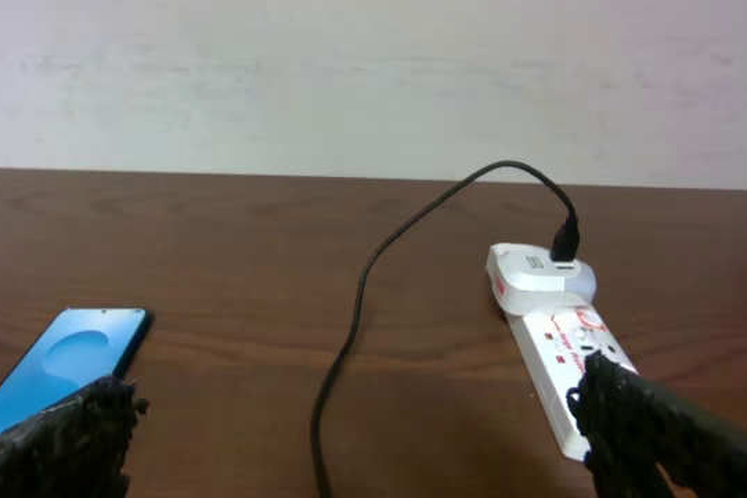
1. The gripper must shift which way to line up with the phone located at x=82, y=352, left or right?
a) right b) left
b
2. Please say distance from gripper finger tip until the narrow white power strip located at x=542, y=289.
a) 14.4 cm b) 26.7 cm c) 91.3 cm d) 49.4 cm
b
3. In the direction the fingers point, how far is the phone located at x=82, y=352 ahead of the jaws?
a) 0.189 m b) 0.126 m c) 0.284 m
a
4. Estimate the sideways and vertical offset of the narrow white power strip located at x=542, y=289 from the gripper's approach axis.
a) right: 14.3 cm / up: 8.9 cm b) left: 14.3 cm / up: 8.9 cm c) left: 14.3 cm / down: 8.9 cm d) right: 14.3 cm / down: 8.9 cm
d
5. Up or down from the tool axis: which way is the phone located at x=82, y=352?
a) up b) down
b
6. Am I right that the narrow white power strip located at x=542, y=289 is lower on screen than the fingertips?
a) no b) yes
a
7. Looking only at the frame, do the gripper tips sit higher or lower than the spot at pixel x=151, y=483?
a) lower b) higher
b
